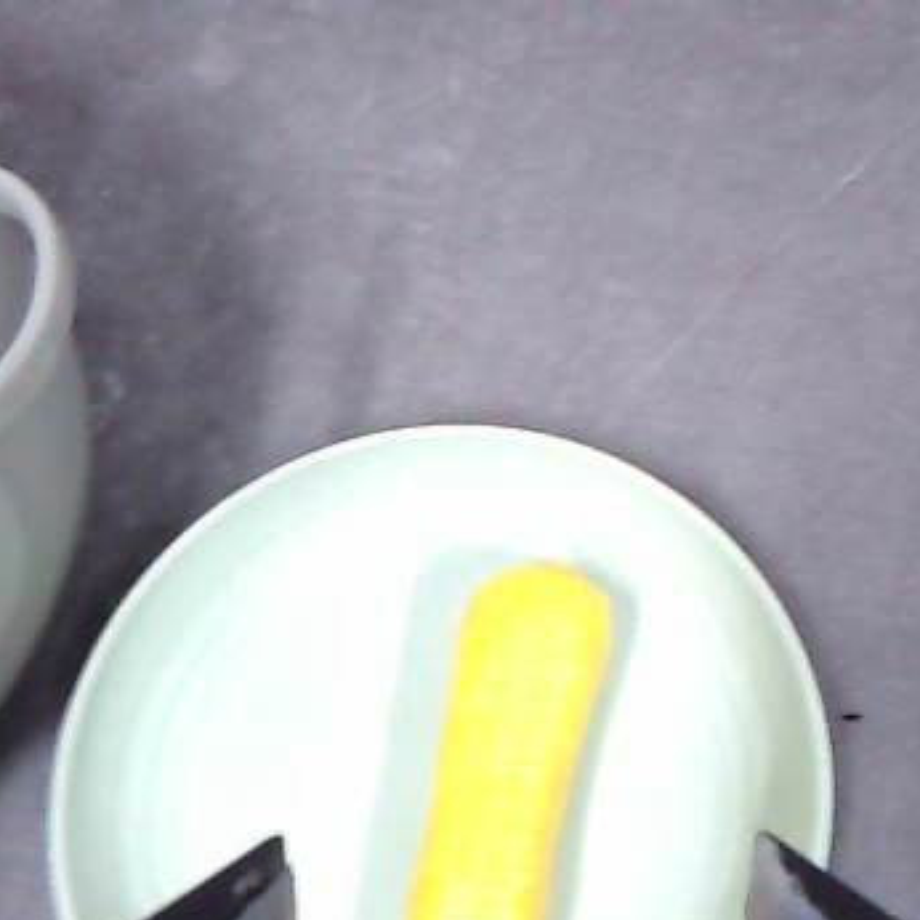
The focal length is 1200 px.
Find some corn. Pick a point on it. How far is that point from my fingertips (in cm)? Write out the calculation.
Where the fingertips would meet: pixel (522, 866), depth ≈ 13.4 cm
Corn: pixel (535, 626), depth ≈ 30.1 cm
Forward = object depth − fingertip depth = 30.1 − 13.4 = 16.7 cm
Right of the fingertips ≈ 0.3 cm
Down from the fingertips ≈ -2.8 cm
Distance = √(forward² + right² + down²) = √(16.7² + 0.3² + (-2.8)²) = 16.9 cm
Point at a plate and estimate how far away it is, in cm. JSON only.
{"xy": [256, 697], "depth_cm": 33.5}
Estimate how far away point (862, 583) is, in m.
0.341
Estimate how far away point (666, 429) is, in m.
0.360
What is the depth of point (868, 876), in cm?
31.6
